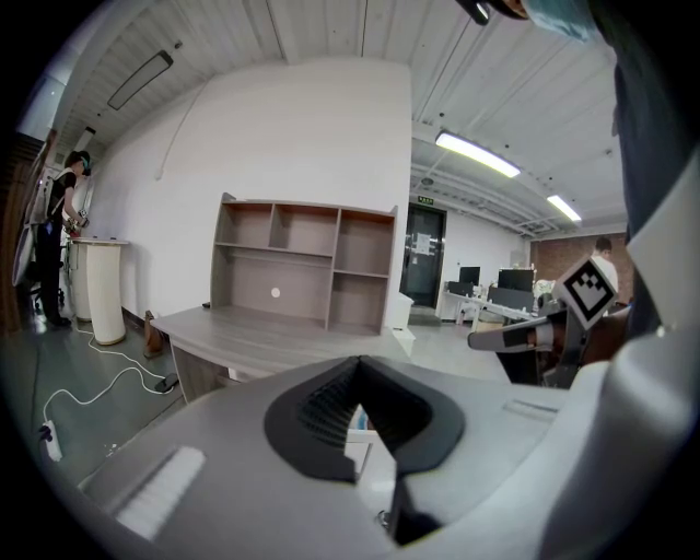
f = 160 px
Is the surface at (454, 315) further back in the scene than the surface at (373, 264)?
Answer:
yes
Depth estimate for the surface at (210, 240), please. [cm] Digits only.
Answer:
78.1
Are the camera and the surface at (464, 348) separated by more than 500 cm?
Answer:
no
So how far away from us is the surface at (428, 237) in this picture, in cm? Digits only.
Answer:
346.2
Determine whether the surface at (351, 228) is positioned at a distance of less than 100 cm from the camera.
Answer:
yes
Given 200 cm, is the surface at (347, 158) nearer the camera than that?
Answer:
yes
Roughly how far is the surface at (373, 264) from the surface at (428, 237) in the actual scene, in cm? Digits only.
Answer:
319.0
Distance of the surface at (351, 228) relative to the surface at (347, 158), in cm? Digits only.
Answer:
41.3
